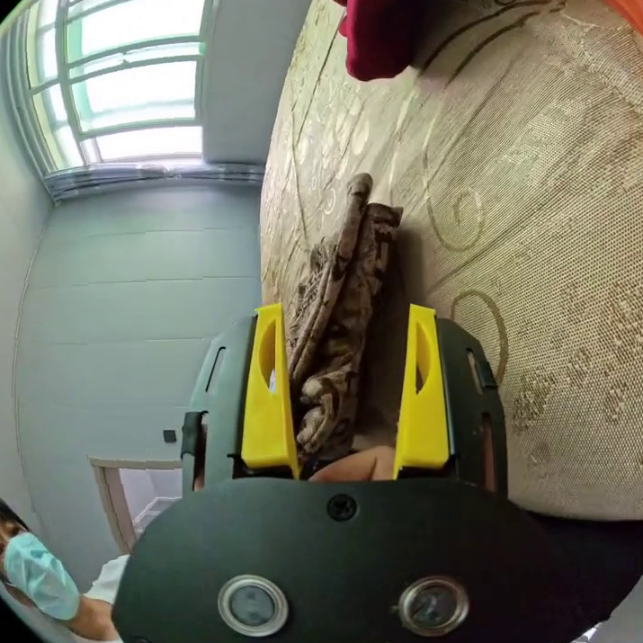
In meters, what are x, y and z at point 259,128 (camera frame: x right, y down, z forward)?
(-0.659, -1.874, 2.029)

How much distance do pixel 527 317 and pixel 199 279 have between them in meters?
2.675

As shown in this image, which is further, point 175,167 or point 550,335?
point 175,167

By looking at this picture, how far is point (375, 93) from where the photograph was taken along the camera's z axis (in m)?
0.358

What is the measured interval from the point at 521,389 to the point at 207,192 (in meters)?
3.269

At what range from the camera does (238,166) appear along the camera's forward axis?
254.8 centimetres

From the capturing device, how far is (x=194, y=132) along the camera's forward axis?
208.9 centimetres

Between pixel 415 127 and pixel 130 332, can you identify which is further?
pixel 130 332

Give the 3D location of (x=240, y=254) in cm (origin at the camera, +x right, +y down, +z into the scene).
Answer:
(-87.1, -70.9, 258.2)

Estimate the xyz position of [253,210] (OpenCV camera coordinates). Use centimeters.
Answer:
(-81.3, -126.7, 273.0)

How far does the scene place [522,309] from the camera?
0.160 meters

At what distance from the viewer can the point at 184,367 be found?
86.18 inches

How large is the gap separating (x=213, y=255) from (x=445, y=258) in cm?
264.9

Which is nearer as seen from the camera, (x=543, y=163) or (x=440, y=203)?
(x=543, y=163)

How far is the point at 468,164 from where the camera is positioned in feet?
0.651

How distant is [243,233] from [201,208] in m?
0.594

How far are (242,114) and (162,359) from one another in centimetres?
238.5

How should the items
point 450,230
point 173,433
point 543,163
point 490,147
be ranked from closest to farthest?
point 543,163, point 490,147, point 450,230, point 173,433

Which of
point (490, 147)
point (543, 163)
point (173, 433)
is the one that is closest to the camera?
point (543, 163)

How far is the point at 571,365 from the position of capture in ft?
0.387

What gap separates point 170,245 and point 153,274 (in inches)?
14.27

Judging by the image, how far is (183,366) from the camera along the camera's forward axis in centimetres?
218.6

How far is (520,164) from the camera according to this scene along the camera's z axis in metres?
0.142
